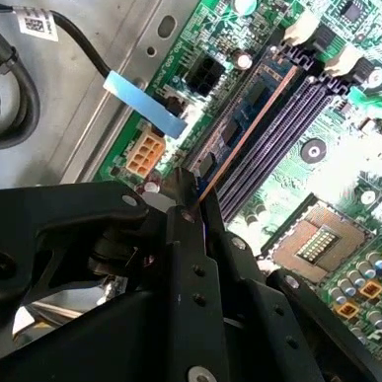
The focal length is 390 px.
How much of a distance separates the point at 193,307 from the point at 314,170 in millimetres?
131

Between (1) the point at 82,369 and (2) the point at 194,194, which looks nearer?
(1) the point at 82,369

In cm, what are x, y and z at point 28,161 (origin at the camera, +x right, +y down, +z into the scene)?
(-8.1, -1.5, 19.1)

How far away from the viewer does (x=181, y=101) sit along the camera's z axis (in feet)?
0.55

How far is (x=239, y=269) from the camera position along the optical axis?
112 millimetres

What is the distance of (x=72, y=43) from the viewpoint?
169 mm

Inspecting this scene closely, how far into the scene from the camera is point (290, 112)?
170 millimetres

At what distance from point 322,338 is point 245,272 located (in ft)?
0.09

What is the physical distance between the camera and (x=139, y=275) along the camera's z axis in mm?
107

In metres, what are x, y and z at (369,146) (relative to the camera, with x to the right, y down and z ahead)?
(0.084, -0.021, 0.187)

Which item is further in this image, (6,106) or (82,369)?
(6,106)

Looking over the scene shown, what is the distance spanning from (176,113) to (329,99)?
0.07 m

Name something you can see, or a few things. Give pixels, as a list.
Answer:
- ram (248, 130)

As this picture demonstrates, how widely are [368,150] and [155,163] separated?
0.10 metres

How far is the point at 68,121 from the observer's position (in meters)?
0.18

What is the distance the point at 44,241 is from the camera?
0.276 feet

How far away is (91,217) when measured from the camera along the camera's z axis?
0.10 m

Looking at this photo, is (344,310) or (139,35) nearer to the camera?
(139,35)
